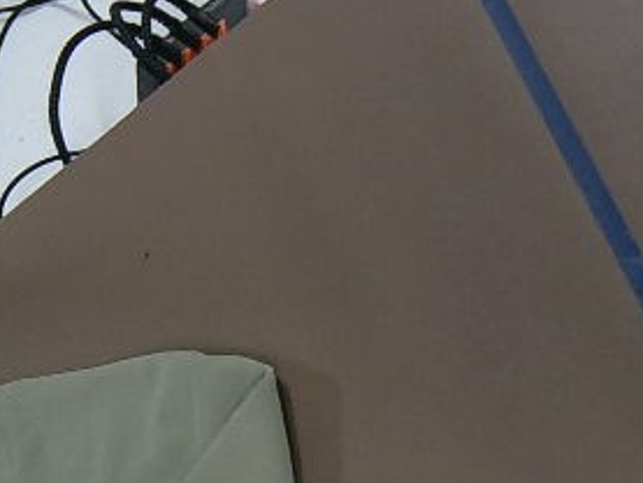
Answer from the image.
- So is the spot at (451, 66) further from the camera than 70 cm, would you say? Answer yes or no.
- no
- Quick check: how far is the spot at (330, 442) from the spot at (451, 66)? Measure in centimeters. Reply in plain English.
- Straight-line distance, the spot at (330, 442) to the spot at (451, 66): 17 cm.
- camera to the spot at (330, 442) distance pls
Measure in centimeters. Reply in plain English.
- The spot at (330, 442) appears at a camera distance of 47 cm.
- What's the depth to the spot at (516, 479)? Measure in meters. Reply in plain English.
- From where the picture was taken, the spot at (516, 479) is about 0.41 m away.
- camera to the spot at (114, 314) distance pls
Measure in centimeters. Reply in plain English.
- From the viewpoint of this photo, the spot at (114, 314) is 56 cm away.
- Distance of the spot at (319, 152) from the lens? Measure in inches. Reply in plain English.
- Looking through the camera, the spot at (319, 152) is about 20 in away.
